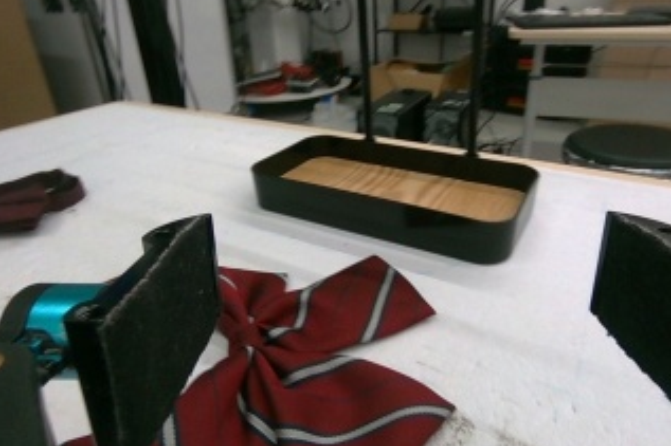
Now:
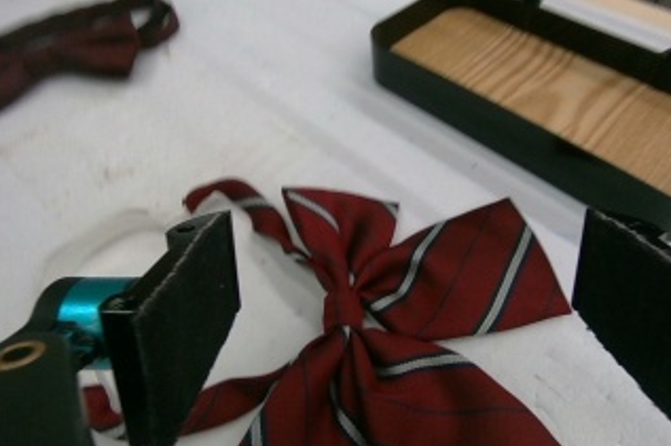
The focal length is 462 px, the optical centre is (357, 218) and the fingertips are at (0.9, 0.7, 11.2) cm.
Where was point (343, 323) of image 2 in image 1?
[247, 345]
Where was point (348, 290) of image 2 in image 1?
[248, 325]
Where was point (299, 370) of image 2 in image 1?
[209, 381]
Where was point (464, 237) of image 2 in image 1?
[342, 280]
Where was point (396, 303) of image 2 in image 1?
[293, 332]
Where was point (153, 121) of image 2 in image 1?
[59, 256]
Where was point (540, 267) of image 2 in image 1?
[406, 290]
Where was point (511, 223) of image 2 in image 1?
[378, 267]
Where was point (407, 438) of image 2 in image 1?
[313, 419]
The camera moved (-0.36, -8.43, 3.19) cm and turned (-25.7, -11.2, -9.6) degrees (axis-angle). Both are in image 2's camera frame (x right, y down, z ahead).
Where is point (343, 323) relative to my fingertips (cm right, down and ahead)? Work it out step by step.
Match in image 1: (247, 345)
Lens distortion: small
With the camera's turn undone = (247, 345) rotated by (25.7, 11.2, 9.6) degrees = (340, 122)
Shift in y = 122 - 323 = -201 px
Pixels from centre = 122 - 218 = -96 px
Depth = (focal length * move down - pixels from centre * move ahead) / shift = (462 * (-8.43) - (-96) * 3.19) / (-201) = (-3894.66 - (-306.24)) / (-201) = -3588.42 / (-201) = 17.9 cm
Right of the camera = (x - centre x) * depth / focal length = (343 - 357) * 17.9 / 462 = -0.5 cm
Down from the camera = (y - centre y) * depth / focal length = (323 - 218) * 17.9 / 462 = 4.1 cm
From the fingertips = (right, down, depth) - fingertips = (-0.5, 4.1, 17.9) - (0.9, 0.7, 11.2) = (-1.4, 3.4, 6.7) cm
Between the fingers? no
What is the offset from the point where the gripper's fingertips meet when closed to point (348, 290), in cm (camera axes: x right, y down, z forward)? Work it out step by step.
Match in image 1: (248, 325)
Lens distortion: small
With the camera's turn undone = (248, 325) rotated by (25.7, 11.2, 9.6) degrees = (343, 103)
Shift in y = 103 - 290 = -187 px
Pixels from centre = 103 - 218 = -115 px
Depth = (focal length * move down - pixels from centre * move ahead) / shift = (462 * (-8.43) - (-115) * 3.19) / (-187) = (-3894.66 - (-366.85)) / (-187) = -3527.81 / (-187) = 18.9 cm
Right of the camera = (x - centre x) * depth / focal length = (348 - 357) * 18.9 / 462 = -0.4 cm
Down from the camera = (y - centre y) * depth / focal length = (290 - 218) * 18.9 / 462 = 2.9 cm
From the fingertips = (right, down, depth) - fingertips = (-0.4, 2.9, 18.9) - (0.9, 0.7, 11.2) = (-1.3, 2.2, 7.7) cm
Between the fingers? no
